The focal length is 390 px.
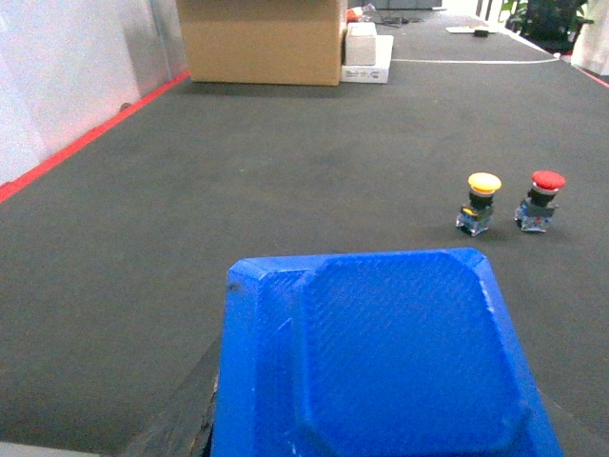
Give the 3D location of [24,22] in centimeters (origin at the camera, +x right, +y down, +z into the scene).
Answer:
(-54.2, -40.7, 71.9)

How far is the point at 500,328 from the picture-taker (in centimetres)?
6.3

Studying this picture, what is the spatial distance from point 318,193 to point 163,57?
899 mm

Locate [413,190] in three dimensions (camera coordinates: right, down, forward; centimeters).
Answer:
(16.5, -7.9, 63.2)

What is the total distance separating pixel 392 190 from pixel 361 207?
74mm

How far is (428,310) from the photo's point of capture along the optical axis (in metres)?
0.065

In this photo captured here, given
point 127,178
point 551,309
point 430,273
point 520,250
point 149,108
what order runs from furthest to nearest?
1. point 149,108
2. point 127,178
3. point 520,250
4. point 551,309
5. point 430,273

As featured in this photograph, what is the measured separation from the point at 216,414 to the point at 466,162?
2.455 feet

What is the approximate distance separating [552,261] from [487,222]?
0.092 m

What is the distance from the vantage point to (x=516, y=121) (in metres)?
0.895

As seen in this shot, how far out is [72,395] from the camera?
0.357m

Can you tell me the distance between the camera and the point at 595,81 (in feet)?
3.730

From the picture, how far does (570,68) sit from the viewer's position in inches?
49.97

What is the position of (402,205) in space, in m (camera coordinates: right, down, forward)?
(0.137, -0.052, 0.595)

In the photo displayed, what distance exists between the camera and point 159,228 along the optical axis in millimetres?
561

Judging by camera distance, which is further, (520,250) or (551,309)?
(520,250)

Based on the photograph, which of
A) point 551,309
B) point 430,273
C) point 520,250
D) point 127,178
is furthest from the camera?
point 127,178

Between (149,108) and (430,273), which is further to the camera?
(149,108)

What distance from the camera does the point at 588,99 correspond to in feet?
3.335

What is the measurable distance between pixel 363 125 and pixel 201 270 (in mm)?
562

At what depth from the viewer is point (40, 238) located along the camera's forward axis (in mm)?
552

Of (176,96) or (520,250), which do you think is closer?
(520,250)

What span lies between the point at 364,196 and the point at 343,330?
570 millimetres
